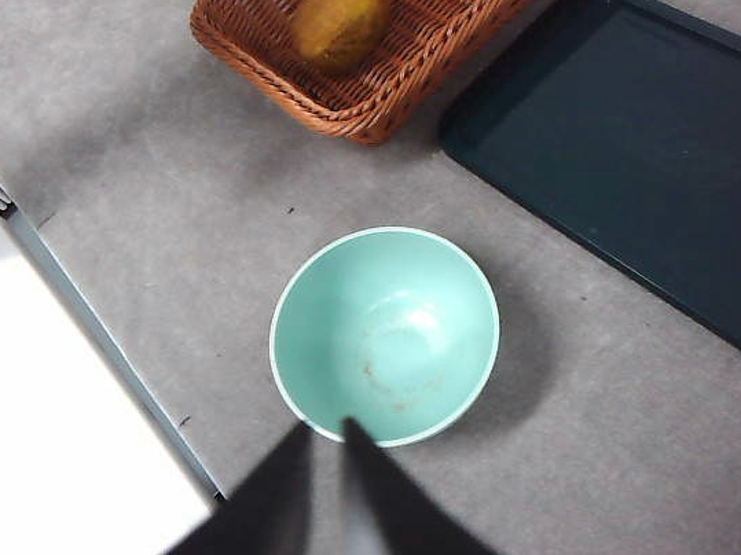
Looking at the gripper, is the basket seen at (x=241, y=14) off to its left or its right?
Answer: left
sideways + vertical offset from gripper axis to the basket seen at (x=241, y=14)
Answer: 6.3 cm left, then 9.7 cm up
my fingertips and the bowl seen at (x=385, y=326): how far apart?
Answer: 25.0 cm
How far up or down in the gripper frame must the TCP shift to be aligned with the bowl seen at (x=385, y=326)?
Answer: 8.2 cm down
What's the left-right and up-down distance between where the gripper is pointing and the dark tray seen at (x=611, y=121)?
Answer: 17.5 cm right, then 3.1 cm up
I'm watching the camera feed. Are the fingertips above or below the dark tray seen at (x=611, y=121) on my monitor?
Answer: below
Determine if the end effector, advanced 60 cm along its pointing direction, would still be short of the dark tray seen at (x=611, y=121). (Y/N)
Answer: N
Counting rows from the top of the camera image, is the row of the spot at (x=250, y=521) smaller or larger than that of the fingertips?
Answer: larger
